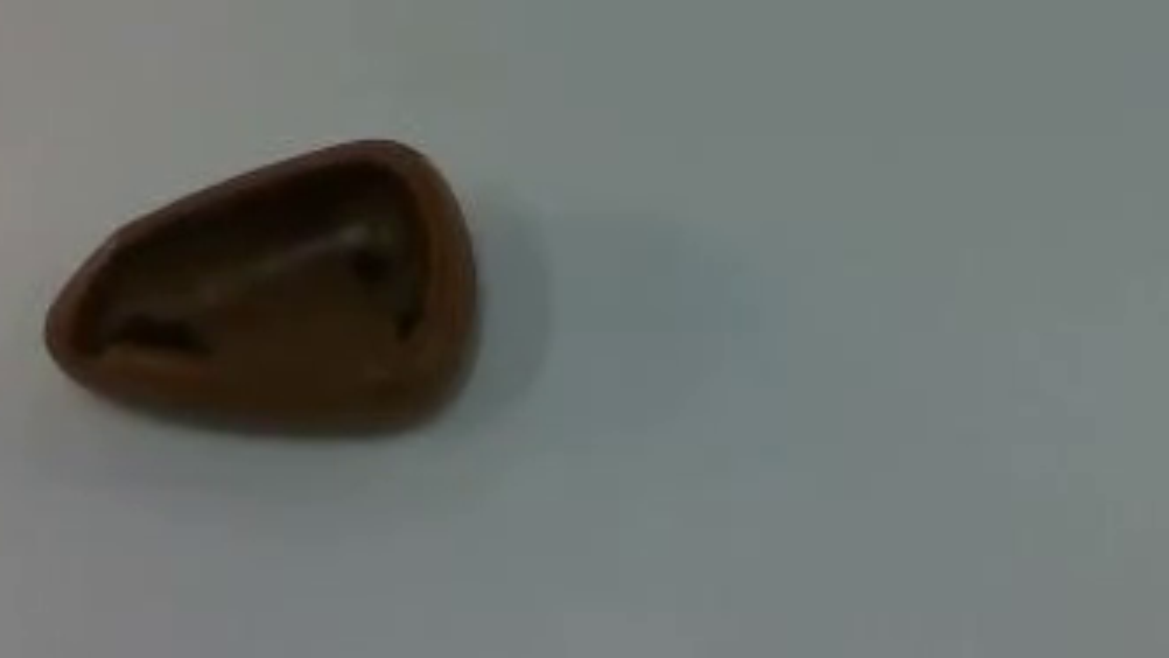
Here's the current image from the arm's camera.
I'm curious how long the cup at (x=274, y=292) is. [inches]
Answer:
About 3.7 in.
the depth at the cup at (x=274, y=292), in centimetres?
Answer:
About 50.0 cm.
